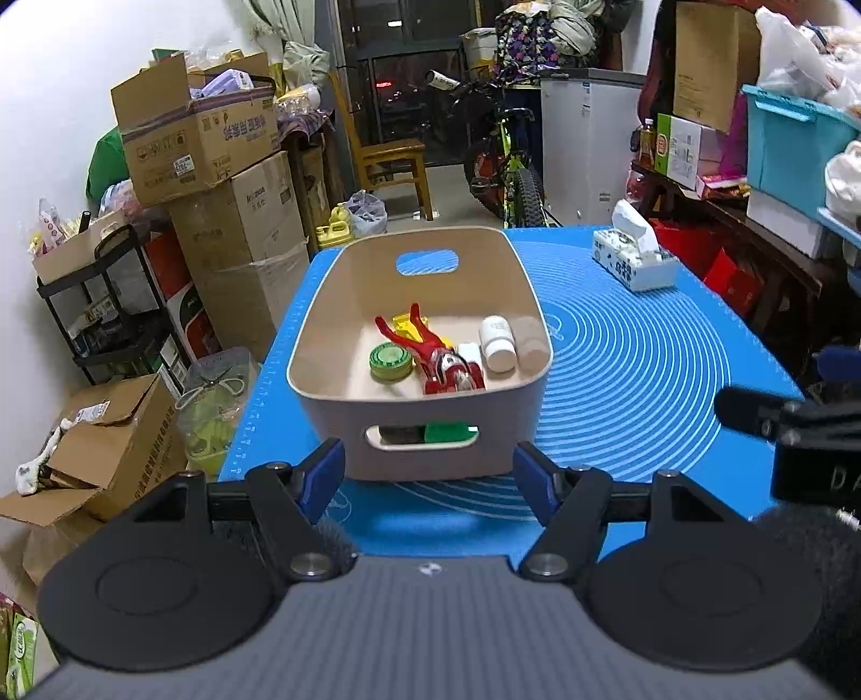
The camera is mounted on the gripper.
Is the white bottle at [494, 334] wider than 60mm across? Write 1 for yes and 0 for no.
0
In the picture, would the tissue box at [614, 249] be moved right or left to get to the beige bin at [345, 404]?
Left.
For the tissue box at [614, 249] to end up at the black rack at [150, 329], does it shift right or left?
Left.
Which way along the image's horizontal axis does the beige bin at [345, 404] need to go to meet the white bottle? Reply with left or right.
Right.
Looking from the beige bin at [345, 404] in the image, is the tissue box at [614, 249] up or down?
Up.
